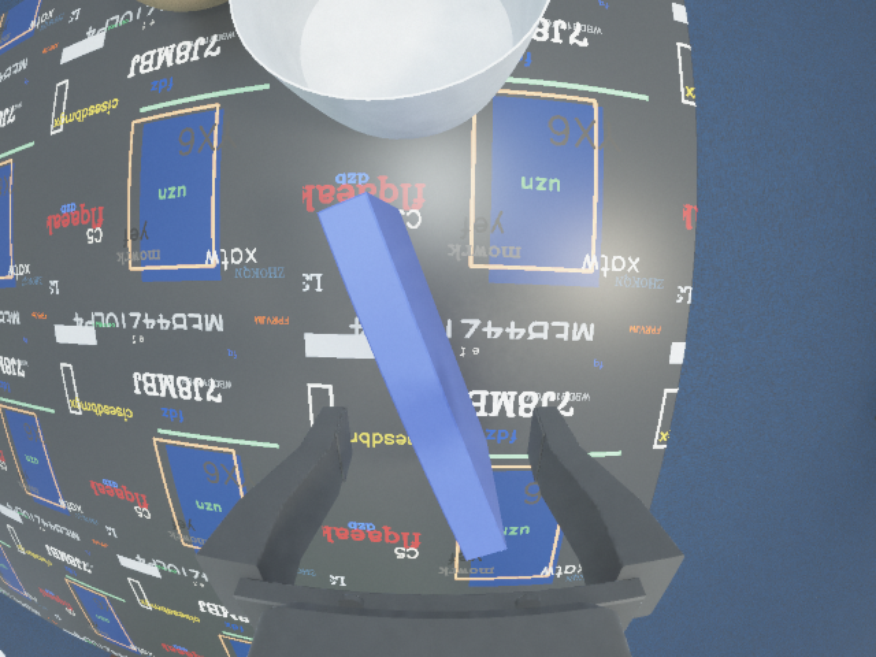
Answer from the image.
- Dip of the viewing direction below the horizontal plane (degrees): 78°
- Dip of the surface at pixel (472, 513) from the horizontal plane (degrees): 0°
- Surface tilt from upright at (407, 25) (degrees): 90°
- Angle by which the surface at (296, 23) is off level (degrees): 84°
